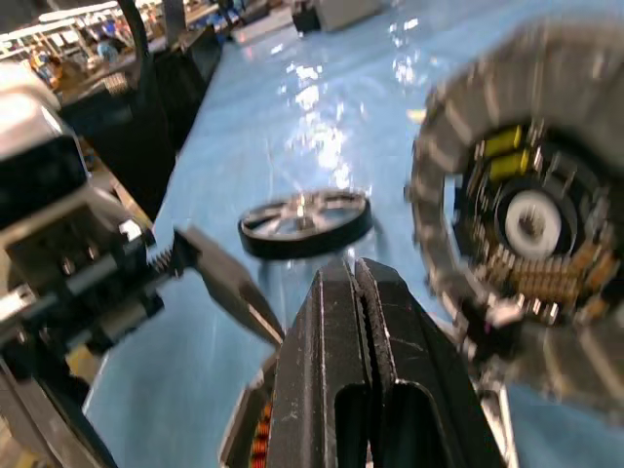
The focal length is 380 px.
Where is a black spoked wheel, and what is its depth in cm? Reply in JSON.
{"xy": [315, 223], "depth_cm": 23.4}
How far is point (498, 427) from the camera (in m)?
0.110
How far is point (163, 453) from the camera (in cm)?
18.5
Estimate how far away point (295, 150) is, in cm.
39.5
